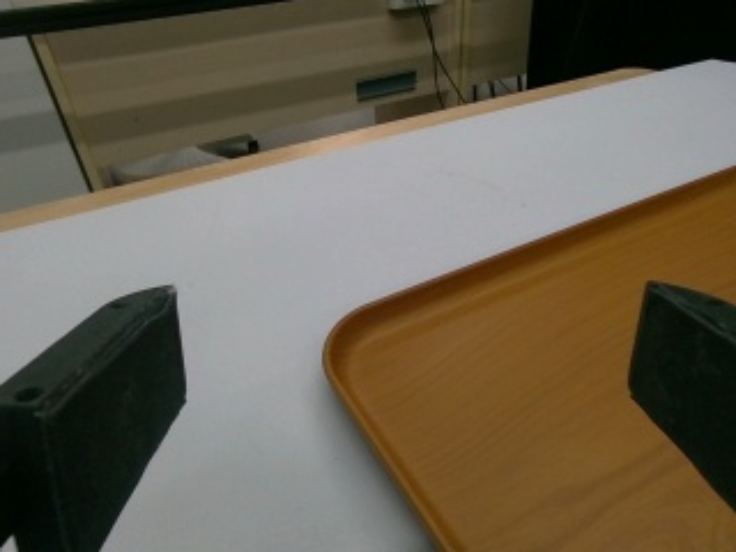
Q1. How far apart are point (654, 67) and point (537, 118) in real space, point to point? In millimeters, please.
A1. 907mm

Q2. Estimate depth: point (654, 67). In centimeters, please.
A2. 114.6cm

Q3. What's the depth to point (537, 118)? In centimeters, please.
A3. 46.2cm

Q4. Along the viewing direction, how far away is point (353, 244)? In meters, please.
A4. 0.293m

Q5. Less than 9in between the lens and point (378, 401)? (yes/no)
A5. yes

